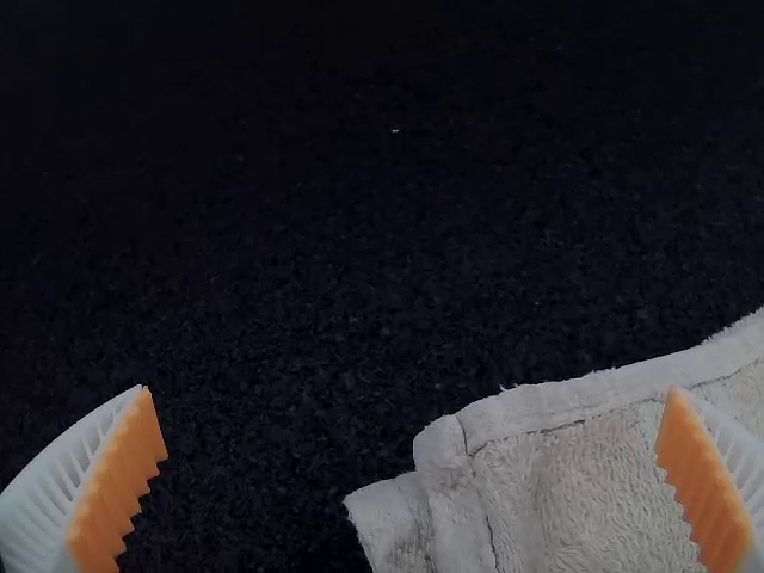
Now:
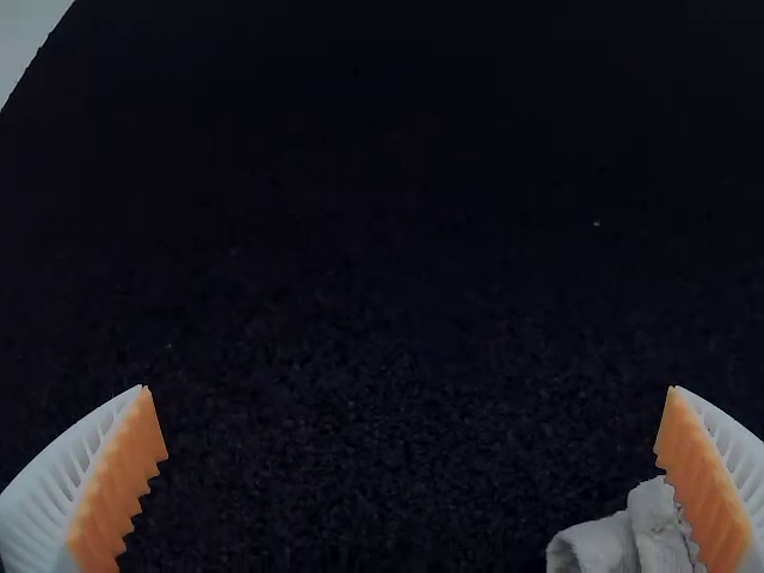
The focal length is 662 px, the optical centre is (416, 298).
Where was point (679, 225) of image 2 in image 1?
[498, 106]
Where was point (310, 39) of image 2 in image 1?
[107, 21]
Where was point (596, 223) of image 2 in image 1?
[394, 130]
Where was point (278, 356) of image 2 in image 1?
[76, 358]
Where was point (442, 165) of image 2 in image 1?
[224, 110]
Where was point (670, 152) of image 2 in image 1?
[485, 30]
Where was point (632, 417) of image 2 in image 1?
[450, 346]
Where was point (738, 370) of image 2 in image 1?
[588, 262]
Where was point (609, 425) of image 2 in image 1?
[422, 361]
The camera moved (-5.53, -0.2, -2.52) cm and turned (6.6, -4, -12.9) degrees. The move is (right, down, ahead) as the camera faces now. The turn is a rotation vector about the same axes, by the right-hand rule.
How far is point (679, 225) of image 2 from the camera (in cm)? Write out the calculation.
Match in image 1: (498, 106)
Lens distortion: too large to triangulate
Depth by eye ≈ 26.5 cm
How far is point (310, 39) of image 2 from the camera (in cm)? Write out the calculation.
Match in image 1: (107, 21)
Lens distortion: too large to triangulate
Depth by eye ≈ 35.3 cm
